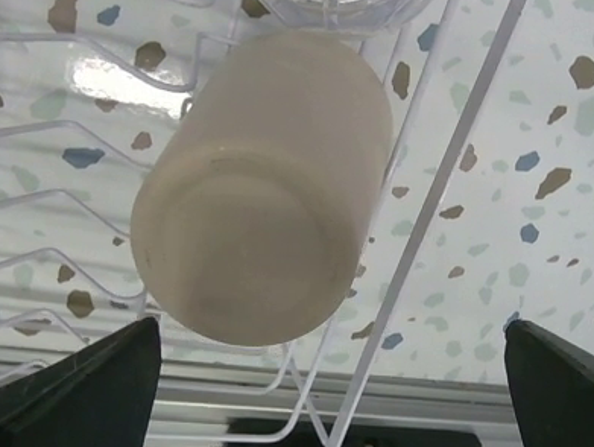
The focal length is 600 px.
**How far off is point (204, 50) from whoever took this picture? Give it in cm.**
29.6 cm

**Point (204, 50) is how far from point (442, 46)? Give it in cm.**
12.2 cm

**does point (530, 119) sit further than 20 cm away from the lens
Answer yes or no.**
yes

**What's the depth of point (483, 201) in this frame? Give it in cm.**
36.1 cm

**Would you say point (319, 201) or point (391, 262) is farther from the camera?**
point (391, 262)

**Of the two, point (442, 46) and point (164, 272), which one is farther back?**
point (442, 46)

